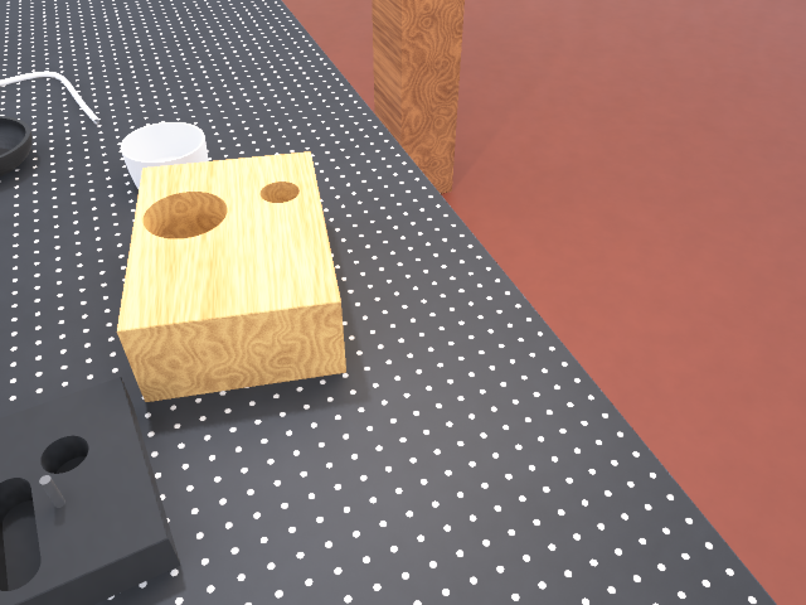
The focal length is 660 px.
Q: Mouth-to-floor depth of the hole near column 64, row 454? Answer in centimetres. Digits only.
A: 2
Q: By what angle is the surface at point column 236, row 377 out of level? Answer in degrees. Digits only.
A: 90
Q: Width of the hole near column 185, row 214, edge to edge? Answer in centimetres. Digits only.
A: 5
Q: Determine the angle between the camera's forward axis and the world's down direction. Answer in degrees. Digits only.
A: 47
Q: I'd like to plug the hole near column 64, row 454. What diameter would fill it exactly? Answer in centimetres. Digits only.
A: 2
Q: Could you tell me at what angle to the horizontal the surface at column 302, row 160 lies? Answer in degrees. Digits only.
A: 0
